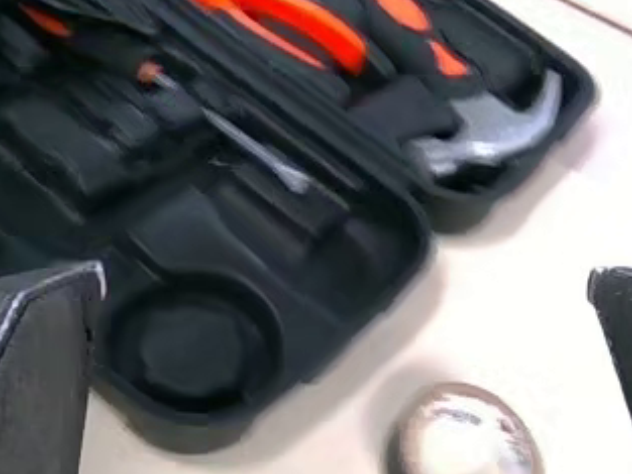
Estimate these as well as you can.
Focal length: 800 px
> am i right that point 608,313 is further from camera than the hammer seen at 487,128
no
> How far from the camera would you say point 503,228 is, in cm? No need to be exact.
33 cm
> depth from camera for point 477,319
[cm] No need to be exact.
30 cm
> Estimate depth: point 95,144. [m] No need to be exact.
0.30 m
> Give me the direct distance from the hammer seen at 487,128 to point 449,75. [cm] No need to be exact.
3 cm
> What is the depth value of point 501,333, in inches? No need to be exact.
12 in
